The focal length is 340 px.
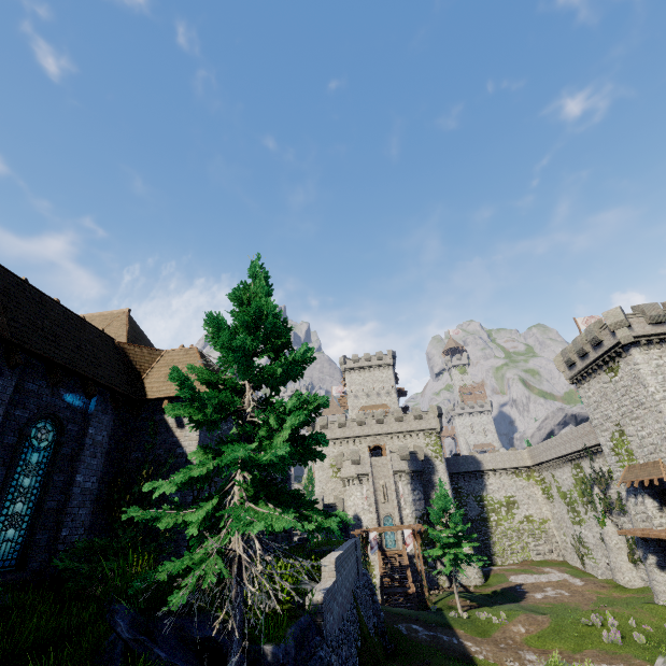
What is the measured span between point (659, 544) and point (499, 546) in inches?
1060

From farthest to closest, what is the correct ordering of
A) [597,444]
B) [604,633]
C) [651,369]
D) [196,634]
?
[597,444] > [651,369] > [604,633] > [196,634]

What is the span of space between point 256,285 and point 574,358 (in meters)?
38.0

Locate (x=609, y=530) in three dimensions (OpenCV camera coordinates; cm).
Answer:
(3092, 2219, 3819)

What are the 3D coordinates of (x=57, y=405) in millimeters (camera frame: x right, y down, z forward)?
(-8530, 2249, 10725)

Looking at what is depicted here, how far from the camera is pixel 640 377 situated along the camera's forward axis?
1115 inches

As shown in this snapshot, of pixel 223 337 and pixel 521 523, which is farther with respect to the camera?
pixel 521 523

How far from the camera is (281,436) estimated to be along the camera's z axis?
7.22m

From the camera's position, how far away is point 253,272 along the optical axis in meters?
10.3

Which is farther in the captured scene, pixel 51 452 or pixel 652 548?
pixel 652 548

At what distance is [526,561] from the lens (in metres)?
50.0

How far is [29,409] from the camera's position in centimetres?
984

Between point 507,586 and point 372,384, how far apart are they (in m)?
37.1

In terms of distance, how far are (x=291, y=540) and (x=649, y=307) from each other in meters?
34.4

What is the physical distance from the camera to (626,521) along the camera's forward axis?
3629 centimetres

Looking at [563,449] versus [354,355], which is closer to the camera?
[563,449]

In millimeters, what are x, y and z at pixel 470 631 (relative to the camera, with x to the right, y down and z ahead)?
(10740, 23276, 26689)

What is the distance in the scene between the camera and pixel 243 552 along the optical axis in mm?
6771

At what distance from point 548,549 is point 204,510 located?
62244mm

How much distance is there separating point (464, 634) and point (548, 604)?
46.5 feet

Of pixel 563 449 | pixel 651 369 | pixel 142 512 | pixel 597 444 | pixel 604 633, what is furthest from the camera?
pixel 563 449

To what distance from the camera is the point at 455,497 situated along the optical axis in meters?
56.0

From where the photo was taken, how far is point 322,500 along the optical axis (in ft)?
141
